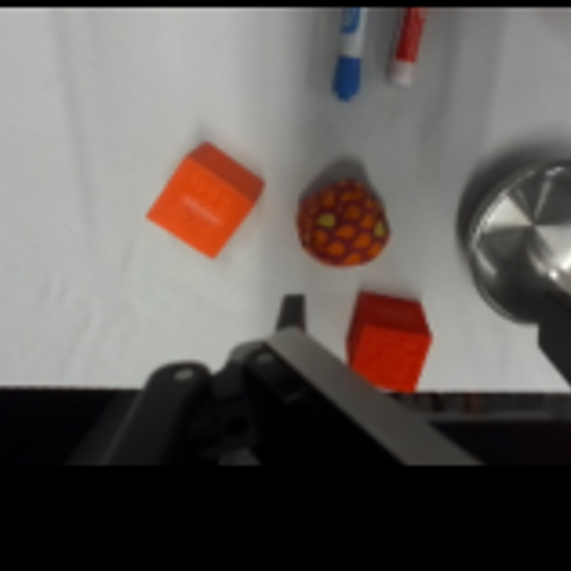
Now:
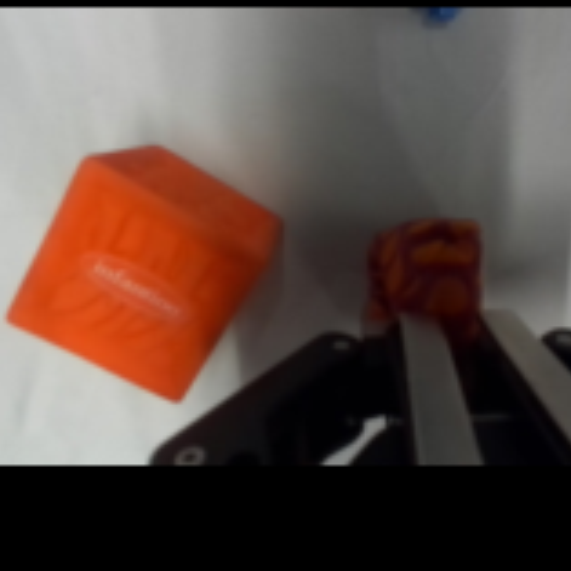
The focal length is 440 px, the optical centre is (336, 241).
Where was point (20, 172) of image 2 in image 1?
[137, 148]
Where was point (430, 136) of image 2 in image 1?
[337, 149]
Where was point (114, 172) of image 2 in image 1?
[196, 162]
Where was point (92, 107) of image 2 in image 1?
[175, 120]
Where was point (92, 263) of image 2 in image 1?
[184, 197]
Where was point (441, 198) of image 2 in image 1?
[341, 178]
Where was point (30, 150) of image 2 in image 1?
[143, 138]
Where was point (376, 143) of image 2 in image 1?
[311, 150]
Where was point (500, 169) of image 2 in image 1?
[370, 167]
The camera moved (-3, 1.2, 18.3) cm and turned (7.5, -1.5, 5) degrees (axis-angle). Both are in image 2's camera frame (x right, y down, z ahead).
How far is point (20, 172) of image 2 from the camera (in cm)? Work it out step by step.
Same point in image 1: (137, 148)
Lens distortion: small
With the camera's turn undone = (137, 148) rotated by (-7.5, 1.5, -5) degrees = (149, 224)
Shift in x = 149 − 20 = 129 px
Pixels from centre = 149 − 336 = -187 px
Depth = (focal length × move right − pixels from centre × move ahead) / shift = (440 × (-3) − (-187) × 18.3) / 129 = (-1320 − (-3422.1)) / 129 = 2102.1 / 129 = 16.3 cm
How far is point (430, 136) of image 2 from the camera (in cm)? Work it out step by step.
Same point in image 1: (337, 149)
Lens distortion: small
With the camera's turn undone = (337, 149) rotated by (-7.5, 1.5, -5) degrees = (343, 208)
Shift in x = 343 − 430 = -87 px
Pixels from centre = 343 − 336 = 7 px
Depth = (focal length × move right − pixels from centre × move ahead) / shift = (440 × (-3) − 7 × 18.3) / (-87) = (-1320 − 128.1) / (-87) = -1448.1 / (-87) = 16.6 cm
